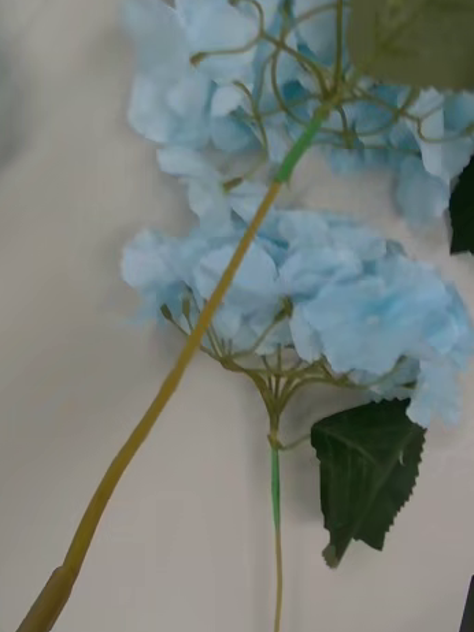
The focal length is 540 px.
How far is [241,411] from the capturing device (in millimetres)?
296

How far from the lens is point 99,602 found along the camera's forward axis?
32.2cm

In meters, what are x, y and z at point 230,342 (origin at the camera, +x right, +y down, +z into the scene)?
(-0.003, 0.012, 0.245)

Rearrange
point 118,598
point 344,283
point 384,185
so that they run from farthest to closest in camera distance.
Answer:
point 118,598
point 384,185
point 344,283

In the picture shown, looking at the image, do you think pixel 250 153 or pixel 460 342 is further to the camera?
pixel 250 153

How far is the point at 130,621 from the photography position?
0.32 m

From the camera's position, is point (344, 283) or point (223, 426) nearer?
point (344, 283)

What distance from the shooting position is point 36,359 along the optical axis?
12.08 inches

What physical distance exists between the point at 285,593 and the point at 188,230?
21.3 centimetres

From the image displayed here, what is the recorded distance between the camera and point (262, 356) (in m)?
0.28

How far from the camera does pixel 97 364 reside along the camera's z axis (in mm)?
303

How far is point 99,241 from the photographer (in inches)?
11.54

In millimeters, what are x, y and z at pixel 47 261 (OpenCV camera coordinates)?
(-107, -30, 299)

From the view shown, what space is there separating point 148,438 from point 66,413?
2.00 inches

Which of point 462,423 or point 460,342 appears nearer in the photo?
point 460,342

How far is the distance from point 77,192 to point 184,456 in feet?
0.52

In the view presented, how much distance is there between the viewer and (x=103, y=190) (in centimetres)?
28.9

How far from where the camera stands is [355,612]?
11.91 inches

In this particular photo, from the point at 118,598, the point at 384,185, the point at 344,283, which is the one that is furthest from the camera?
the point at 118,598

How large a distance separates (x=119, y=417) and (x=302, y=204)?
0.509ft

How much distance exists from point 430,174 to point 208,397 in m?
0.16

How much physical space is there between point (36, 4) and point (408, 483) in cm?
32.2

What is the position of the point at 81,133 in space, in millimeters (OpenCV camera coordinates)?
(-84, -98, 287)
